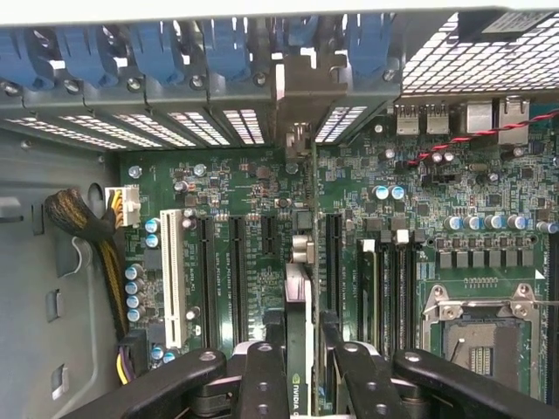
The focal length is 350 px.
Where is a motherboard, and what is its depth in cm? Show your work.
Location: (428, 253)
Endpoints: (127, 277), (551, 250)
Span in the image = √((551 − 127)² + (277 − 250)²) = 425 px
True span ≈ 27.3 cm
Distance = focal length × true span / span in the image = 350 × 27.3 / 425 = 22.5 cm
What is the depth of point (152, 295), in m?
0.223
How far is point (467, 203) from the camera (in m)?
0.218
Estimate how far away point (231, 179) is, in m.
0.219
